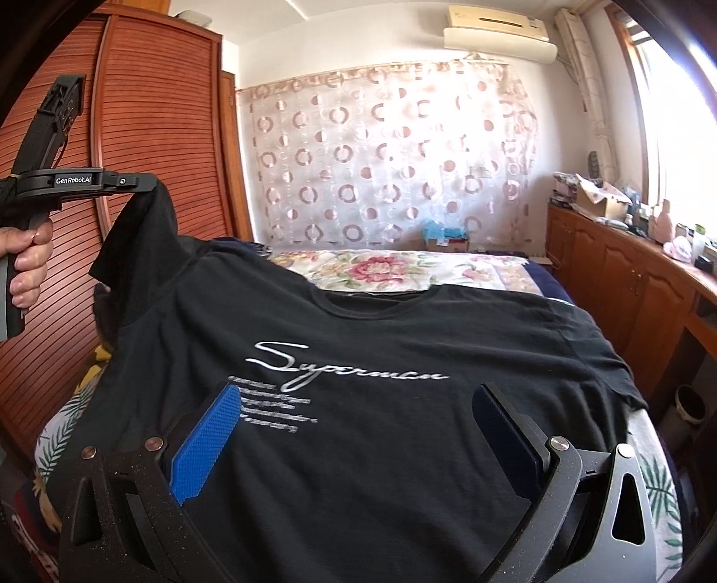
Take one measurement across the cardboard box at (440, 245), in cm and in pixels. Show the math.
Physical span ≈ 27.6 cm
Edges: (425, 245), (468, 245)
Span in pixels = 468 - 425 = 43 px
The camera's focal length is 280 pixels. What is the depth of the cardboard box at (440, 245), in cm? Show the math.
Depth = focal length * physical span / span in pixels = 280 * 27.6 / 43 = 179.7 cm
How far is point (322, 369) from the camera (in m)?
0.279
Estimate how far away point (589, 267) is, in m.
1.119
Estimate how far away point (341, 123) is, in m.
1.645
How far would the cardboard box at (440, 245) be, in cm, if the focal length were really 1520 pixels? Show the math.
Depth = focal length * physical span / span in pixels = 1520 * 27.6 / 43 = 975.6 cm
